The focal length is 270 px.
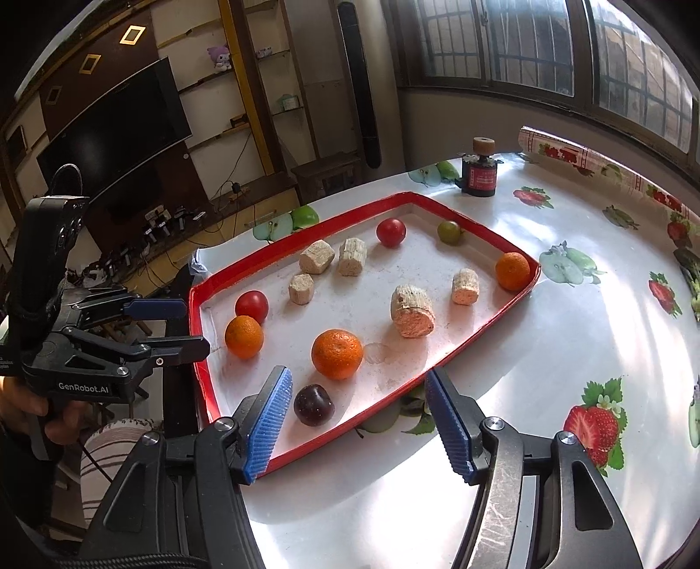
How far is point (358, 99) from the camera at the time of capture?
1.475 meters

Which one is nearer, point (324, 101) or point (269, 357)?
point (269, 357)

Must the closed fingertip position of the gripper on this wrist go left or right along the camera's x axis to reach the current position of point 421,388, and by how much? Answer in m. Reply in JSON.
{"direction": "right", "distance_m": 0.046}

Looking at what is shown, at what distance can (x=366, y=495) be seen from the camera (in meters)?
0.139

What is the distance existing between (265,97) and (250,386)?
6.558 ft

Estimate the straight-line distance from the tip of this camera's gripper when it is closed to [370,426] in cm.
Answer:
6.6

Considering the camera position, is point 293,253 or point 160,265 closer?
point 293,253

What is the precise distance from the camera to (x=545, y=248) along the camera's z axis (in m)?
0.266

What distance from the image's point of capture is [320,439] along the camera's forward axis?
0.459 feet

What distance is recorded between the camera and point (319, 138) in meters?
1.760

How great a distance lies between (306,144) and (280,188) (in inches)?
18.72

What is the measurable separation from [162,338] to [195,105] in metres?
2.057

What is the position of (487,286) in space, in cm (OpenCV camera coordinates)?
(12.5, -1.5, 23.7)

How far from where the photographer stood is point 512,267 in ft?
0.703

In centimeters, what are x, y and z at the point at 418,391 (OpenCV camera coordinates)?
(4.4, 6.5, 18.4)

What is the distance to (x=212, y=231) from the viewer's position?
1530 millimetres

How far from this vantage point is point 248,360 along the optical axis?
21.5 centimetres

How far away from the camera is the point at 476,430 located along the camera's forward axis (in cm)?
7.3

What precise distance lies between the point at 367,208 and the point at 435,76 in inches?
75.85

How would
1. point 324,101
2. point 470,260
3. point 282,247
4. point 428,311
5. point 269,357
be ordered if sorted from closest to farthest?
point 428,311
point 269,357
point 470,260
point 282,247
point 324,101

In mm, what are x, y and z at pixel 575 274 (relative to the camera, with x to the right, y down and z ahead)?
(247, -30, 230)

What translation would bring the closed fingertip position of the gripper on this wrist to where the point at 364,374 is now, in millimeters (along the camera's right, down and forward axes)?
(4, 17, 67)

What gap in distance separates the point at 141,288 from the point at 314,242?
183.2cm

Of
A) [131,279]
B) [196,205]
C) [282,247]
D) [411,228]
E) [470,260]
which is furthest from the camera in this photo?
[196,205]

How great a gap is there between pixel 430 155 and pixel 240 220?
144.9 centimetres

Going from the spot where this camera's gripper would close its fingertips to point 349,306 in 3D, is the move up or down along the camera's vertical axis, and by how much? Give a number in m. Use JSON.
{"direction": "up", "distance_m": 0.032}
